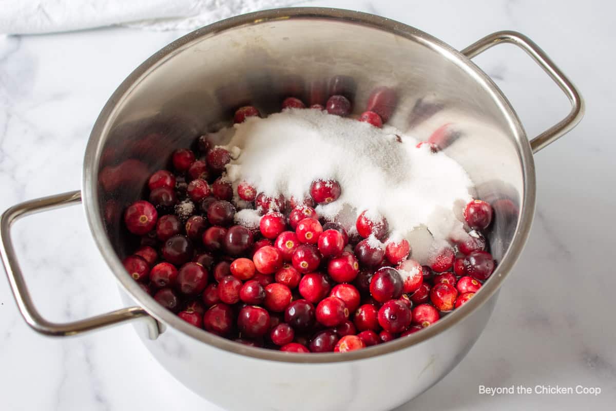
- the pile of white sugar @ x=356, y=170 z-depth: 52.3 centimetres
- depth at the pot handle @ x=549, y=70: 49.6 centimetres
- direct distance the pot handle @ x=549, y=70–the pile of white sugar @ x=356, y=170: 11.3 centimetres
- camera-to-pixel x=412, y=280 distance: 49.0 centimetres
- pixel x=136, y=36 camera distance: 63.3 centimetres
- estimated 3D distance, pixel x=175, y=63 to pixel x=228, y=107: 6.1 centimetres
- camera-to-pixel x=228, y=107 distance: 56.4 centimetres
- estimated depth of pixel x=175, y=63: 51.1 centimetres
